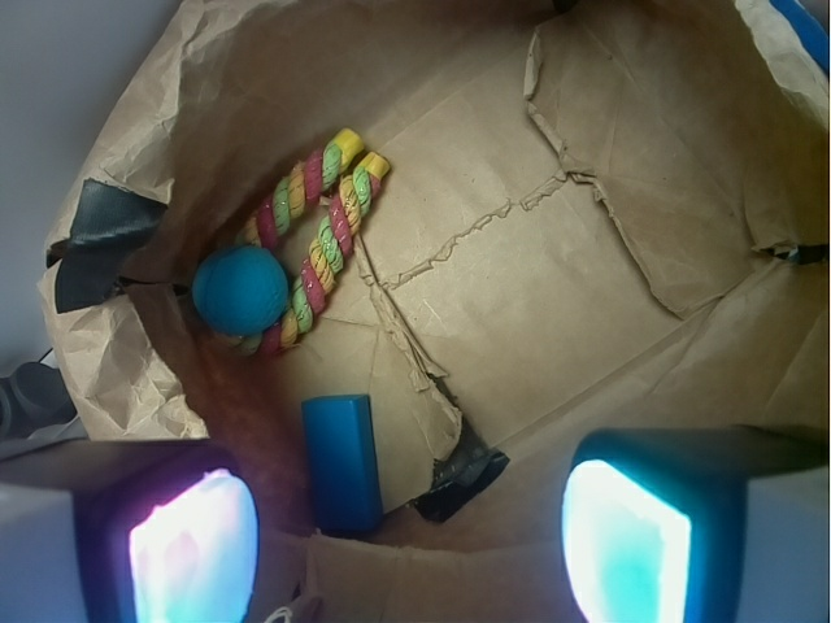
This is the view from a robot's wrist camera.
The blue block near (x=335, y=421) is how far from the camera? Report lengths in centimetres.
21.3 cm

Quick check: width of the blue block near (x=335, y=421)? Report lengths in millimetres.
34 mm

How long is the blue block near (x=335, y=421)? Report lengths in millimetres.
68 mm

